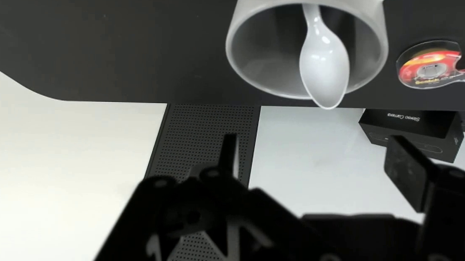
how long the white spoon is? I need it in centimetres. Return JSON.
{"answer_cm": 4.9}
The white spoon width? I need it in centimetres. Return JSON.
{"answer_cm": 3.0}
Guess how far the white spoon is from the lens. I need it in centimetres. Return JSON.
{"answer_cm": 18.0}
